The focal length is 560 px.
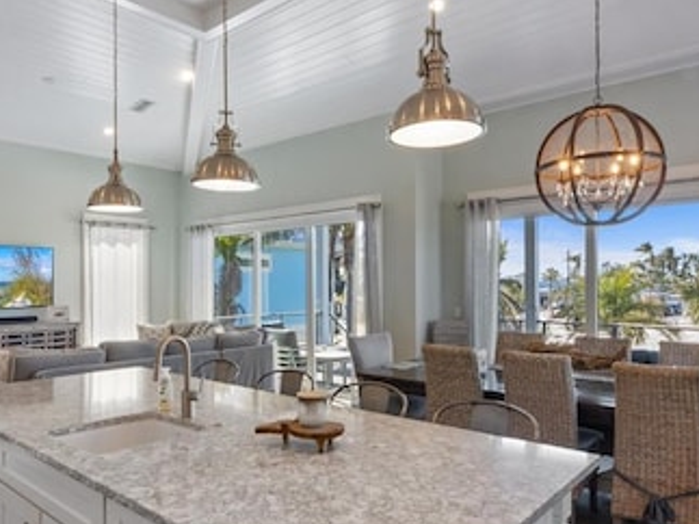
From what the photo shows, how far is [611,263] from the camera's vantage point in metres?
5.11

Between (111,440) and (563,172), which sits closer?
(111,440)

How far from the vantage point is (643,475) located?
2.77 m

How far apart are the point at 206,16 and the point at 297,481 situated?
4.01 m

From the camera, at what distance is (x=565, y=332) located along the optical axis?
5309mm

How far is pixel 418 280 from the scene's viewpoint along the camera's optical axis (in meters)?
5.59

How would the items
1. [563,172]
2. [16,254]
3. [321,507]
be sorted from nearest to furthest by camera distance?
[321,507] < [563,172] < [16,254]

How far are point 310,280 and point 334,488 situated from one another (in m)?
5.28

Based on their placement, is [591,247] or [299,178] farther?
[299,178]

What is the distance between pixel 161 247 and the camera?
7.90 m

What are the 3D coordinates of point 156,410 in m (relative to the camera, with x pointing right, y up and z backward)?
(-0.79, -0.61, -2.21)

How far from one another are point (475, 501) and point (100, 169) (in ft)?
23.4

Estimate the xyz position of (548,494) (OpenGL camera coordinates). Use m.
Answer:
(0.49, -0.58, -1.38)

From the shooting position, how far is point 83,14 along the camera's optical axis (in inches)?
170

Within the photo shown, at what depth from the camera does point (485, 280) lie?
18.2 feet

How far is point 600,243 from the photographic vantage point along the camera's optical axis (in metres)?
5.14

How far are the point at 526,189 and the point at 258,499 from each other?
4.55 m

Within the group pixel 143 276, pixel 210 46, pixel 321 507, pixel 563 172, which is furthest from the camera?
pixel 143 276

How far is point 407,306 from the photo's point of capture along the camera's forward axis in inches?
222

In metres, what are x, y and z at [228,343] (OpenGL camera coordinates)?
(-1.17, -0.78, -5.22)

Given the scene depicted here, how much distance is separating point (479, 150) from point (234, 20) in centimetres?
274

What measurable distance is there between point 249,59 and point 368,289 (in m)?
2.50

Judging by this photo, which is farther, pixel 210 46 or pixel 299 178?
pixel 299 178
